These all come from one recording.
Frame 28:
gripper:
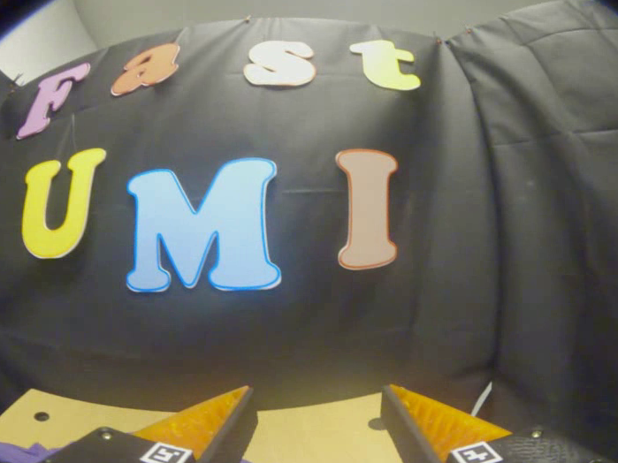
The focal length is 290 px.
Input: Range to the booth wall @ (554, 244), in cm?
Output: 48.7
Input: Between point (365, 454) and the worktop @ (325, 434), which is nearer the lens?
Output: point (365, 454)
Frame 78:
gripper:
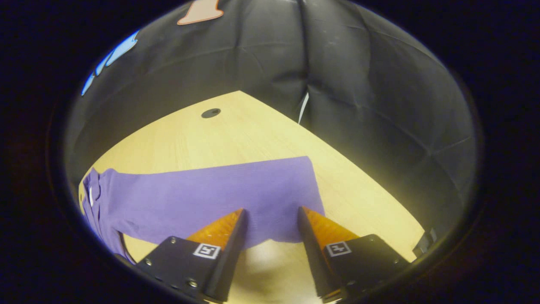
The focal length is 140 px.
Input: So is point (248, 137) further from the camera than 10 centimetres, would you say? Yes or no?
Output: yes
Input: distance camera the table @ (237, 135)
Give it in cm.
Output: 25.4
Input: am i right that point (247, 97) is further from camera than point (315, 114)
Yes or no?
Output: no
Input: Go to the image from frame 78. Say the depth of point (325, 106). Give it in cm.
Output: 45.5
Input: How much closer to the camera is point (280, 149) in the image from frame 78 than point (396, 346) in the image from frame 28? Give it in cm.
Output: 44.9
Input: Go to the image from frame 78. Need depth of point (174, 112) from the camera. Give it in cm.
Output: 38.7
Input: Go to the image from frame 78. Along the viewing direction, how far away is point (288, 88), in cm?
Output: 50.5
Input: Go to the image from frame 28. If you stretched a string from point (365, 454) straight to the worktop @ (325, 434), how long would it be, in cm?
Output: 11.2
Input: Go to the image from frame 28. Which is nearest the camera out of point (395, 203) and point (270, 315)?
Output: point (270, 315)
